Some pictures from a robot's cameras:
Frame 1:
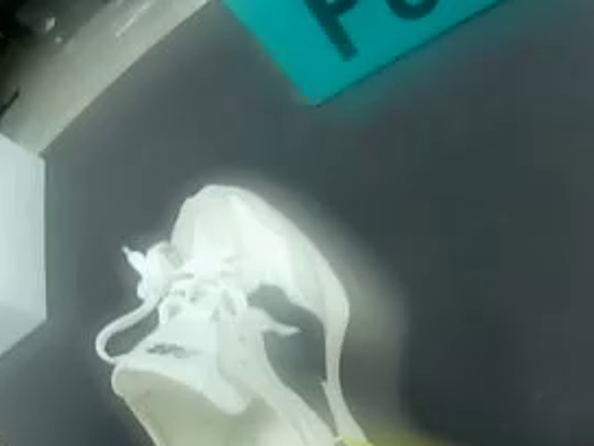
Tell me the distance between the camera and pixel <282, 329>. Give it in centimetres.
25.3
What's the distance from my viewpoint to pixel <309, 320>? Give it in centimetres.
26.7
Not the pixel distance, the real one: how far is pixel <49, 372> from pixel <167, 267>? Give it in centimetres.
26.0
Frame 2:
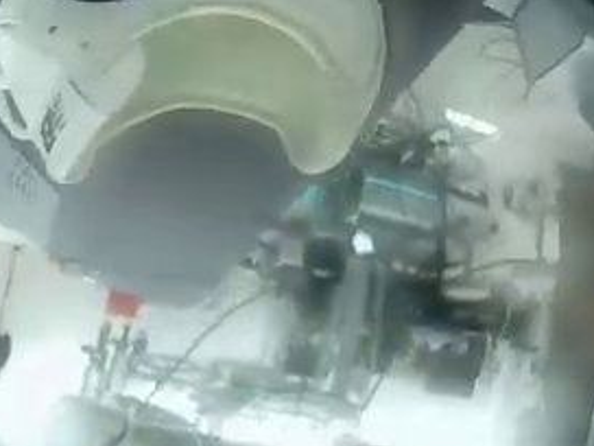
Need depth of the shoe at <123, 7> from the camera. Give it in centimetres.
14.4
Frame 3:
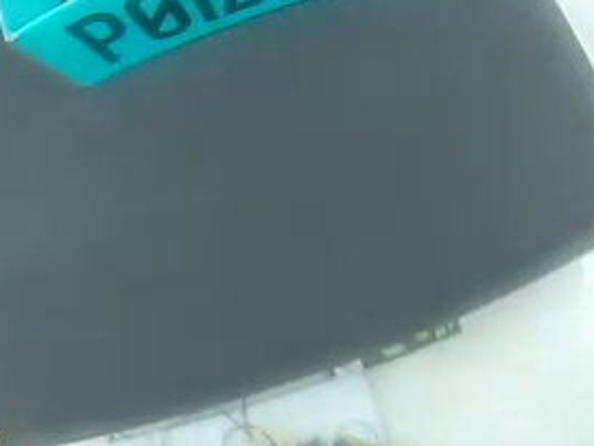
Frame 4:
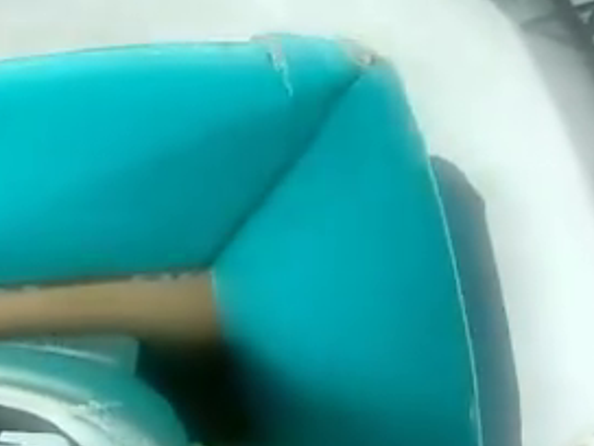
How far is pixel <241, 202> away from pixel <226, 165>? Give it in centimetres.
2.3
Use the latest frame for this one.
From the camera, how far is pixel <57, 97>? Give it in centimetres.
6.6
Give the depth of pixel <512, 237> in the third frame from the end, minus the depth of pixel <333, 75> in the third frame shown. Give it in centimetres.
248.0
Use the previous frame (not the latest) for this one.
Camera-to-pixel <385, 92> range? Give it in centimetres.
48.3
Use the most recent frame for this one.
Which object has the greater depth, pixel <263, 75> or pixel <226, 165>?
pixel <226, 165>
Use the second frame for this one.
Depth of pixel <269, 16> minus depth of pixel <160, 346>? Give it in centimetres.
-394.4
